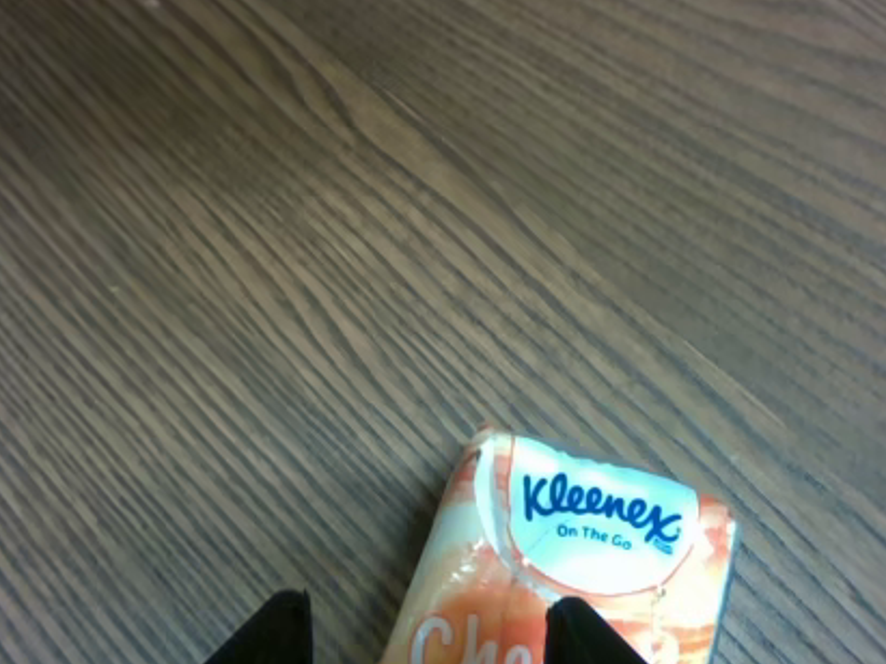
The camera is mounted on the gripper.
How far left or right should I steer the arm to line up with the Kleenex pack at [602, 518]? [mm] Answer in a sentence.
The off-center distance of the Kleenex pack at [602, 518] from the gripper centerline is 29 mm to the right.
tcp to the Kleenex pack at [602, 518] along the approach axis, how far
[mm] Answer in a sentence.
Along where the gripper points, the separation between its tips and the Kleenex pack at [602, 518] is 30 mm.
